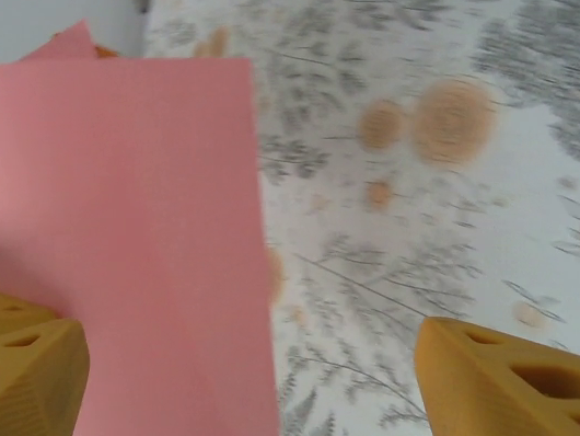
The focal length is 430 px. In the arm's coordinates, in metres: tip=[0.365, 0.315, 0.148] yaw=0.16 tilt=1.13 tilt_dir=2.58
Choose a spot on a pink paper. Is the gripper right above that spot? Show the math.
Pink paper: at (115, 209)
Going straight down, the gripper lands at: (548, 303)
Gap right in the image ≈ -0.055 m
Gap up in the image ≈ 0.033 m
Image right, in the arm's axes = (cos(yaw), sin(yaw)) = (cos(0.16), sin(0.16)) = (0.987, 0.159)
Image up, in the arm's axes = (-sin(yaw), cos(yaw)) = (-0.159, 0.987)
Move = gap right × image right + gap up × image up = -0.055 × (0.987, 0.159) + 0.033 × (-0.159, 0.987) = (-0.060, 0.024) m
Goal = tip + move = (0.365, 0.315) + (-0.060, 0.024) = (0.305, 0.339) m
Distance to move = √((-0.060)² + 0.024²) = 0.065 m
Lined up (within 0.02 m)? 0.065 ≥ 0.02, so no
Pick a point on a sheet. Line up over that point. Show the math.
Sheet: at (421, 50)
Going straight down, the gripper lands at: (548, 303)
Gap right in the image ≈ -0.041 m
Gap up in the image ≈ 0.120 m
Image right, in the arm's axes = (cos(yaw), sin(yaw)) = (cos(0.16), sin(0.16)) = (0.987, 0.159)
Image up, in the arm's axes = (-sin(yaw), cos(yaw)) = (-0.159, 0.987)
Move = gap right × image right + gap up × image up = -0.041 × (0.987, 0.159) + 0.120 × (-0.159, 0.987) = (-0.060, 0.112) m
Goal = tip + move = (0.365, 0.315) + (-0.060, 0.112) = (0.305, 0.427) m
Distance to move = √((-0.060)² + 0.112²) = 0.127 m
Lined up before moving (within 0.02 m)? 0.127 ≥ 0.02, so no
